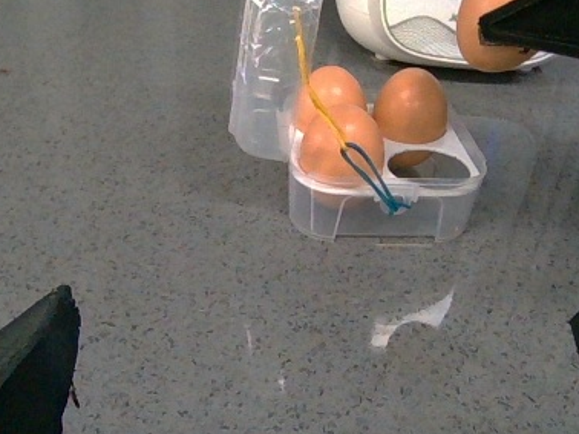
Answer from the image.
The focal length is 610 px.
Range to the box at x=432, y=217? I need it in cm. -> 31.3
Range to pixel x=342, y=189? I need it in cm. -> 29.7
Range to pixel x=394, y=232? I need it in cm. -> 32.0
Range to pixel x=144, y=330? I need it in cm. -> 26.2
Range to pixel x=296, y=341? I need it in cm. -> 26.3
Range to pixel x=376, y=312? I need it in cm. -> 28.0
